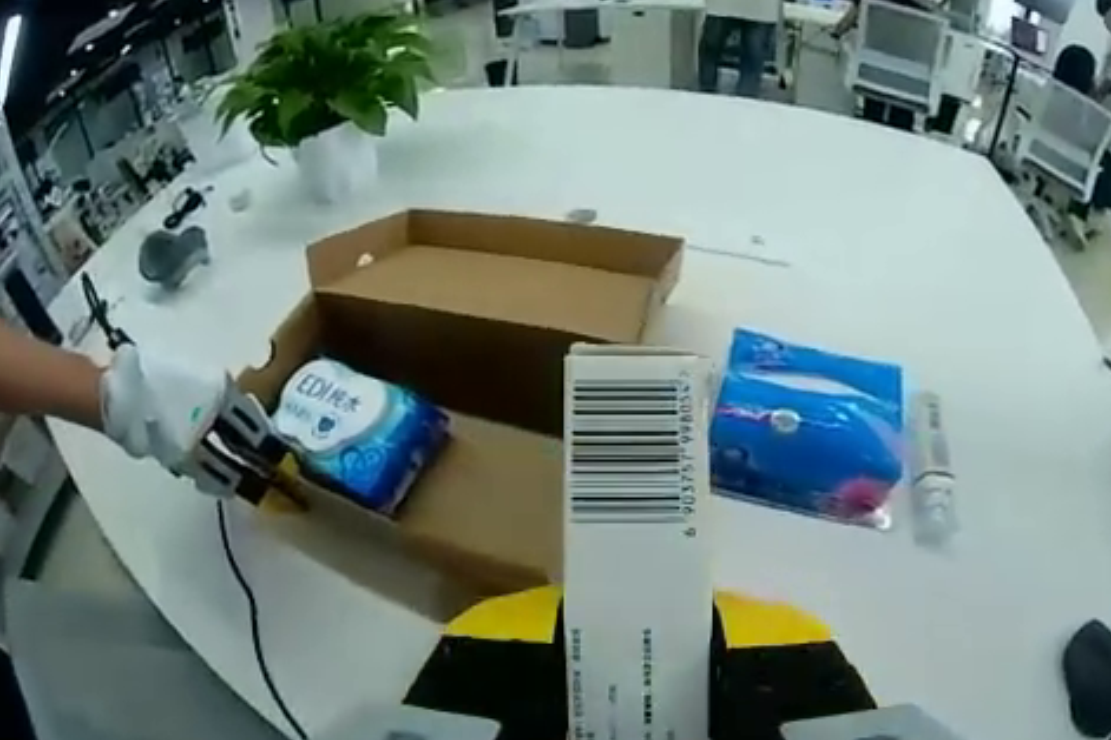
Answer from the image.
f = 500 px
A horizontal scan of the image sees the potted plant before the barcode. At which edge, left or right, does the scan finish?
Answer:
right
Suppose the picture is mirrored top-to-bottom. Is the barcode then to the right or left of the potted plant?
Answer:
right
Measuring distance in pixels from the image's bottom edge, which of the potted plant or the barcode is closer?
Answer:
the barcode
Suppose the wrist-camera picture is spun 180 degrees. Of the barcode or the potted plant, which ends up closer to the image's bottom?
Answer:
the potted plant
